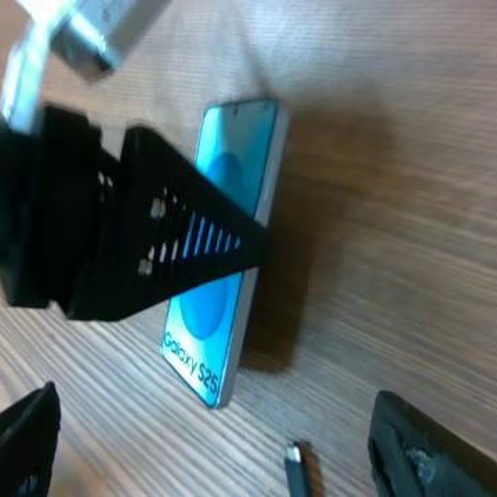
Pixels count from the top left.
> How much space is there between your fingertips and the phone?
~14.4 cm.
